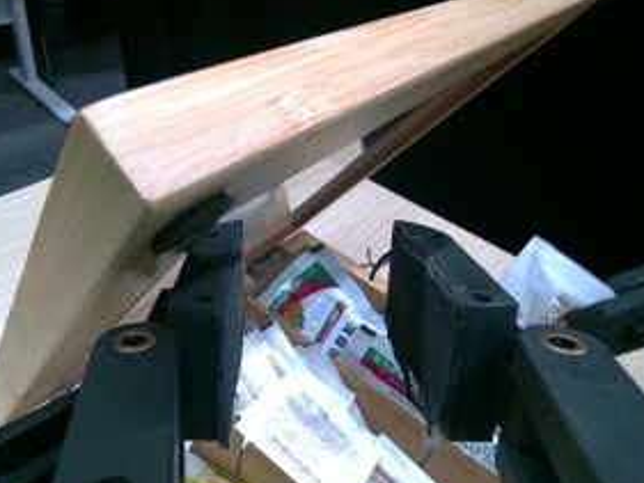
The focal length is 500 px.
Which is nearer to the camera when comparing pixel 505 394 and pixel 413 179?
pixel 505 394

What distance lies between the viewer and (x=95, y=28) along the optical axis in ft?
7.846

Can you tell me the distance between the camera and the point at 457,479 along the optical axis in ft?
0.836

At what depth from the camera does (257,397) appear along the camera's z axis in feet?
0.875

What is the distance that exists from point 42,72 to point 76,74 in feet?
0.642

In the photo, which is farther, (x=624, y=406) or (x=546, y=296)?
(x=546, y=296)

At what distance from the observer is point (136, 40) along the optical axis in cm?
132.5

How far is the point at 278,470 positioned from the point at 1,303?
0.842ft

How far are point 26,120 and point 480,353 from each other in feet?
6.568

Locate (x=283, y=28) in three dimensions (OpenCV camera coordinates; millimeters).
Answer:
(-81, -433, 1002)

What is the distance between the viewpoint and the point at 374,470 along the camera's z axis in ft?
0.829

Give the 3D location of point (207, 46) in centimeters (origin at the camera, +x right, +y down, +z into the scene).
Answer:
(-27.6, -46.8, 116.8)

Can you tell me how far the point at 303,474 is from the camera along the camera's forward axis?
0.791ft

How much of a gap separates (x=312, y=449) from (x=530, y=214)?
2.176 ft

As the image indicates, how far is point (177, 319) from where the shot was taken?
0.073 metres

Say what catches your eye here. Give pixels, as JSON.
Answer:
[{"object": "lid", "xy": [305, 101]}]

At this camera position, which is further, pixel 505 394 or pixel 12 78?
pixel 12 78

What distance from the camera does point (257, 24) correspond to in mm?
1042
